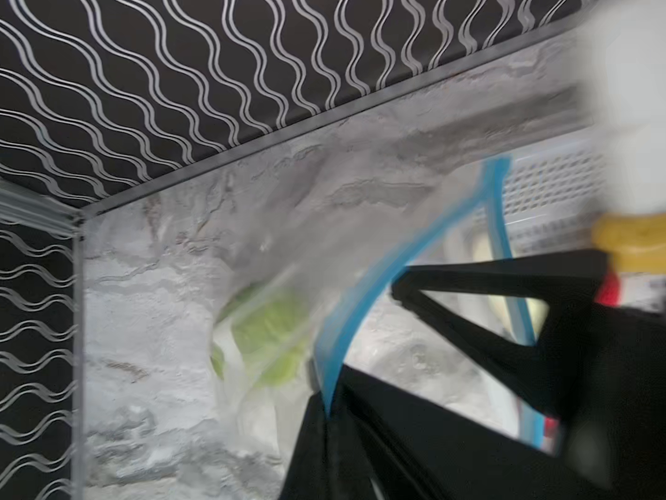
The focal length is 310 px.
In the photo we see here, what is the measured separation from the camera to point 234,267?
1.418 feet

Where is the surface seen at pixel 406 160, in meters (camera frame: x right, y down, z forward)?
(0.098, -0.114, 0.416)

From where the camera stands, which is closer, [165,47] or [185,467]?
[165,47]

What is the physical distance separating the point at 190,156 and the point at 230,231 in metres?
0.156

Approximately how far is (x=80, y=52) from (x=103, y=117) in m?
0.087

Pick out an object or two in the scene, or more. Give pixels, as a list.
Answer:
- zip-top bag (245,389)

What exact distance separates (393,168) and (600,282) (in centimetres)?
33.7

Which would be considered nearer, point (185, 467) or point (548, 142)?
point (548, 142)

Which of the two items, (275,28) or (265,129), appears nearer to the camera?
(275,28)

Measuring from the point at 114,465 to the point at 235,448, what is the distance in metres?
0.166

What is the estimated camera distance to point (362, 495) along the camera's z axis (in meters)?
0.062

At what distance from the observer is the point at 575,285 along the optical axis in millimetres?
104

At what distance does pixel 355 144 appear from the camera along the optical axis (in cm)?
43.7

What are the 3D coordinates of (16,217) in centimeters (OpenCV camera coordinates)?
(-48.5, -4.6, 47.1)

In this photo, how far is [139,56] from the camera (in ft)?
1.132

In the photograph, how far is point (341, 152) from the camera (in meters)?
0.438

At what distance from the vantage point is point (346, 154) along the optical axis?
17.15 inches

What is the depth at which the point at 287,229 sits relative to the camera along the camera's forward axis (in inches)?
16.87
